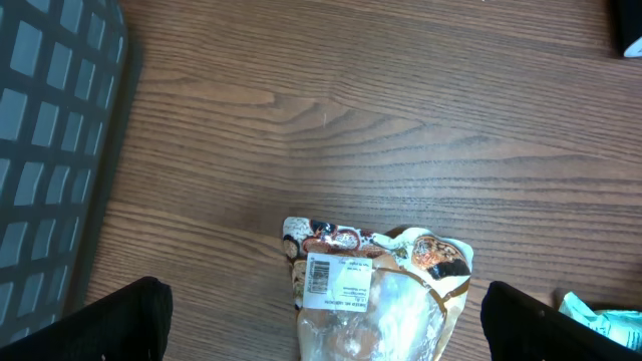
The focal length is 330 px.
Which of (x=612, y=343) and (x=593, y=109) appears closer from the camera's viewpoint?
(x=612, y=343)

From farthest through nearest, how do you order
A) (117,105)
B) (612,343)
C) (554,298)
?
(117,105)
(554,298)
(612,343)

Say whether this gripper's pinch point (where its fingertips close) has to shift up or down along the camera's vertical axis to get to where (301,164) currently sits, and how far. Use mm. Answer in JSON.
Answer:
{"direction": "up", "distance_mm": 49}

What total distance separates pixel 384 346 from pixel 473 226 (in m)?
0.122

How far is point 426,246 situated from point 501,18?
0.691 feet

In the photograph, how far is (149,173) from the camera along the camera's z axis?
0.287m

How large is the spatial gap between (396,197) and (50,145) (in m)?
0.245

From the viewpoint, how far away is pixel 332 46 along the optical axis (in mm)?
289

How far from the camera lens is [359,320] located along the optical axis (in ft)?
0.807

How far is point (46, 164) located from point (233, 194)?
127 mm

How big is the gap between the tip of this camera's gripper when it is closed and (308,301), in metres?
0.157

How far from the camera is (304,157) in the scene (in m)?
0.283

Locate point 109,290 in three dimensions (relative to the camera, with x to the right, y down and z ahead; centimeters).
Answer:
(-18.7, 9.5, 28.2)

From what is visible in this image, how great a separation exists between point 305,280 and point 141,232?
15.4 cm

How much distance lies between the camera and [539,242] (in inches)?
10.58

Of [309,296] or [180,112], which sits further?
[180,112]

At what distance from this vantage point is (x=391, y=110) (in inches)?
11.11

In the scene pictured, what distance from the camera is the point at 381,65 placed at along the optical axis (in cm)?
28.5

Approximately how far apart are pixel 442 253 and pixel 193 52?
0.899 ft

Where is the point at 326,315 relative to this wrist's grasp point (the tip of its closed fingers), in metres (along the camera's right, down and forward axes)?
(0.003, 0.065, 0.146)

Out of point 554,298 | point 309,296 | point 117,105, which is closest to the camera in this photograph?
point 309,296

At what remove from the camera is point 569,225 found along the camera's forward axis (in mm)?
269

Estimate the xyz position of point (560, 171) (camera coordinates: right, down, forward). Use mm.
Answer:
(200, -9, 272)

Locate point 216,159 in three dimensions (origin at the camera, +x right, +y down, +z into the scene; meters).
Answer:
(-0.094, -0.019, 0.286)

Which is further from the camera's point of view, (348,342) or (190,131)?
(190,131)

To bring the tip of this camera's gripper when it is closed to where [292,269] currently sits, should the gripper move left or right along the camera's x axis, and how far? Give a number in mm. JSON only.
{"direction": "left", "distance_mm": 23}

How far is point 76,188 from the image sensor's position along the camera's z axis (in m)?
0.230
